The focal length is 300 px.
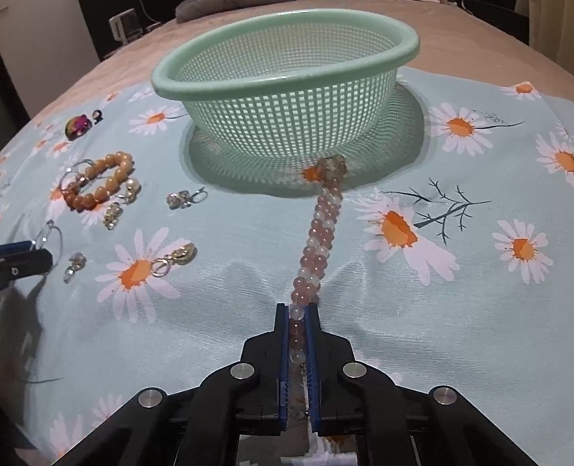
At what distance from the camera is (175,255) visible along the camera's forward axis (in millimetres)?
162

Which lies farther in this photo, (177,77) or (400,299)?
(177,77)

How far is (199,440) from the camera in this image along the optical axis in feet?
0.159

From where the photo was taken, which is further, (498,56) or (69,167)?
(498,56)

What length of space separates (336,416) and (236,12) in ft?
4.210

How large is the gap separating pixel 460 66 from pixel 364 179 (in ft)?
0.948

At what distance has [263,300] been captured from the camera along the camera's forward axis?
137mm

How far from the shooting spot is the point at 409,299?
125mm

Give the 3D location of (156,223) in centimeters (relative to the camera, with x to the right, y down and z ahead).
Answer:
(-8.7, -0.7, 18.4)

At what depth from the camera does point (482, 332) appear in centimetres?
10.8

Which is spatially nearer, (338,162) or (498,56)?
(338,162)

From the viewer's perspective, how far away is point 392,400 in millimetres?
61

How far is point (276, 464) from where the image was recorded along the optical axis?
94 millimetres

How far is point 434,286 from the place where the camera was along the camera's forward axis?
126 millimetres

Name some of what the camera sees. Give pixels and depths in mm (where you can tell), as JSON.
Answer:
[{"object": "mint green basket", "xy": [286, 63], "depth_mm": 291}, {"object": "pink bead necklace", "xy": [321, 227]}]

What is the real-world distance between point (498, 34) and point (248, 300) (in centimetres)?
90.0

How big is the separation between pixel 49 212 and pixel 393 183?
296 mm

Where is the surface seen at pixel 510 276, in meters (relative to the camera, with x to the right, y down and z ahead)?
(0.114, 0.022, 0.120)
